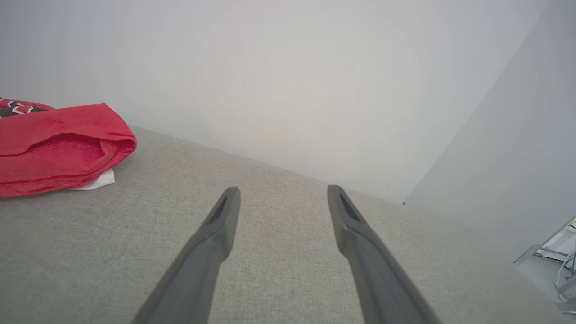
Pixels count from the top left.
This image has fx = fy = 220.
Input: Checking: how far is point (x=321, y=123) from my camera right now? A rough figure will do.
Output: Seen from the camera, point (x=321, y=123) lies at a depth of 63 cm.
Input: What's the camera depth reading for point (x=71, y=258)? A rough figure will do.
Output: In this image, the depth of point (x=71, y=258) is roughly 19 cm.
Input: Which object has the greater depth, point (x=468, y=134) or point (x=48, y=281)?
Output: Comparing point (x=468, y=134) with point (x=48, y=281), the object at greater depth is point (x=468, y=134).
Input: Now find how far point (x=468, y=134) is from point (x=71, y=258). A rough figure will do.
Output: The distance of point (x=71, y=258) from point (x=468, y=134) is about 93 cm.
